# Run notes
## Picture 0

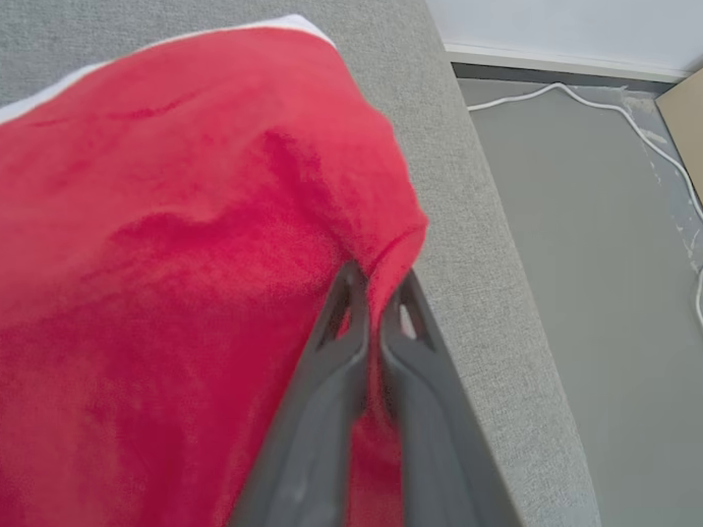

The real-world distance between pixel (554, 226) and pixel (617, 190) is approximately 16.5 cm.
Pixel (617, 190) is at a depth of 81.5 cm.
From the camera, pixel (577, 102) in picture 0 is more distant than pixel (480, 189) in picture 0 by 57.3 cm.
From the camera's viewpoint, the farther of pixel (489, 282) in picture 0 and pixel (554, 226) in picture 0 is pixel (554, 226) in picture 0.
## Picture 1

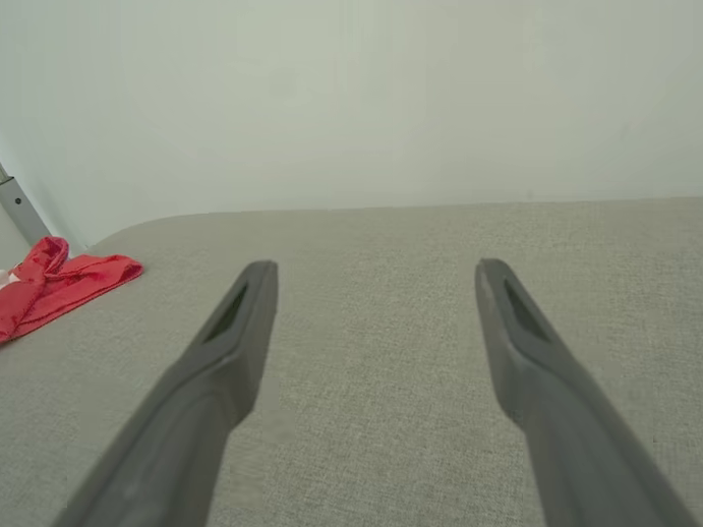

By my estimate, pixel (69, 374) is 36.9 cm from the camera.
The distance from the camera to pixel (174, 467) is 6.9 cm.
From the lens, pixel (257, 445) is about 26.3 cm away.
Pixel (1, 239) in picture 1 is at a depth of 95.8 cm.
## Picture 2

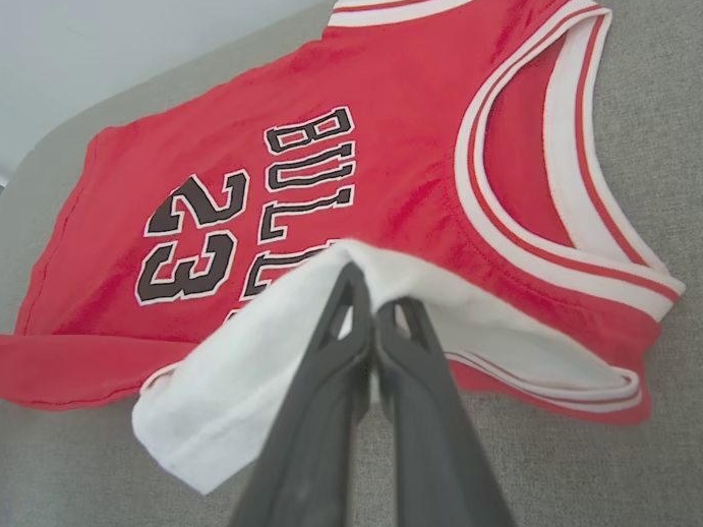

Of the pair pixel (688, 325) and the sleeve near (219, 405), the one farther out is pixel (688, 325).
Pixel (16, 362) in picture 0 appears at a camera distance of 15.4 cm.
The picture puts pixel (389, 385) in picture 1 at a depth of 26.7 cm.
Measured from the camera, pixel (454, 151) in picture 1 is 57.0 cm away.
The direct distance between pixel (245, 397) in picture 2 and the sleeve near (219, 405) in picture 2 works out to 0.9 cm.
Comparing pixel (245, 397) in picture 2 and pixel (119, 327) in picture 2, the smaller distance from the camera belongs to pixel (245, 397) in picture 2.
